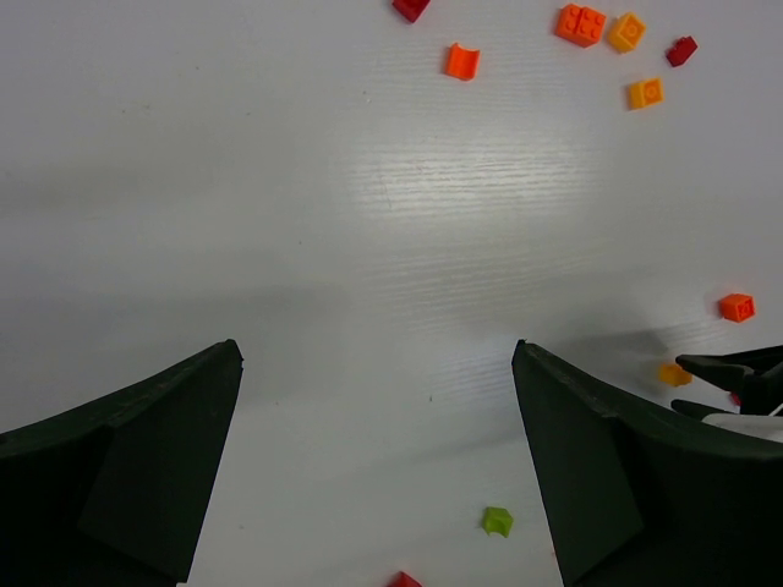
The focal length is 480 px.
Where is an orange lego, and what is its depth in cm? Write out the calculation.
Position in the image: (461, 59)
Edge pixels: (445, 57), (477, 67)
Span in pixels = sqrt((477 - 445)^2 + (67 - 57)^2) = 34 px
Physical span ≈ 2.0 cm
Depth = focal length * physical span / span in pixels = 480 * 2.0 / 34 = 28.2 cm
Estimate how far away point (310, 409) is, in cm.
30.0
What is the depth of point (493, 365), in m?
0.326
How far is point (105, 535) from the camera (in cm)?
8.1
